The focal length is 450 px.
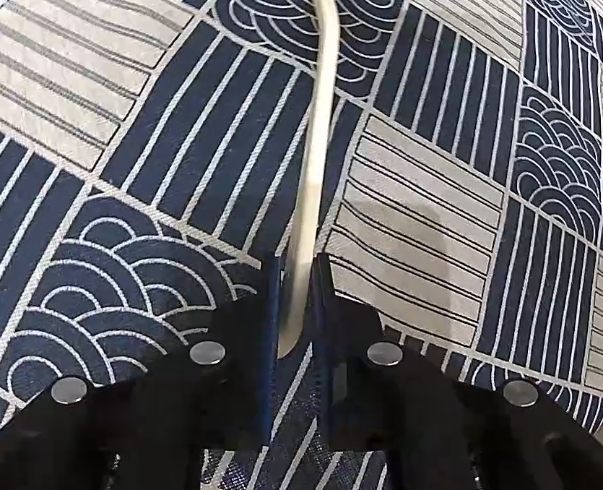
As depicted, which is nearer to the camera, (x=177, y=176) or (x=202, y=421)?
(x=202, y=421)

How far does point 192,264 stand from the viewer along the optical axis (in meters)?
0.137

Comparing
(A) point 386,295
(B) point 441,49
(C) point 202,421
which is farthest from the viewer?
(B) point 441,49

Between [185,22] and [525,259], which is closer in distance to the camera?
[185,22]

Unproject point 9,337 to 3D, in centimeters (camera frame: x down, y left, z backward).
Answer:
(3.2, 8.7, -11.3)

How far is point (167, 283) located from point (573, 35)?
1.007 ft

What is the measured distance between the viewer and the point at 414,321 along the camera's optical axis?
0.523 feet

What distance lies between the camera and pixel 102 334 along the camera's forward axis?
12.3 centimetres

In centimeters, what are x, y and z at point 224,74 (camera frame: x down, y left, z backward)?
(-6.2, 2.8, -15.3)

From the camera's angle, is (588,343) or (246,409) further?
(588,343)

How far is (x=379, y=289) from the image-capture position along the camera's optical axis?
157 millimetres

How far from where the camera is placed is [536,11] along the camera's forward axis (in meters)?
0.240

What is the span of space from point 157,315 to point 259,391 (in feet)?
0.201

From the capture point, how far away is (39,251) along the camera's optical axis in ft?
0.395

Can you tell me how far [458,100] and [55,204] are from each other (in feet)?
0.569

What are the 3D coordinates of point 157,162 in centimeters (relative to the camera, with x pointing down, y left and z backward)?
(-2.6, 4.7, -13.9)

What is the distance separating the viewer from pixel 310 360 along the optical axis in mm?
143

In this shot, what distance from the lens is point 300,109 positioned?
16.0 cm

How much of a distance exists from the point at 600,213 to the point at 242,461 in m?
0.221

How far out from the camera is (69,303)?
12.1cm

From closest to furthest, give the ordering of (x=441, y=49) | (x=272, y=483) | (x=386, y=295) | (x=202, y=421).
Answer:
(x=202, y=421) < (x=272, y=483) < (x=386, y=295) < (x=441, y=49)

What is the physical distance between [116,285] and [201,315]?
0.028 m

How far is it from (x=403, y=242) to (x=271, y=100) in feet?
0.236
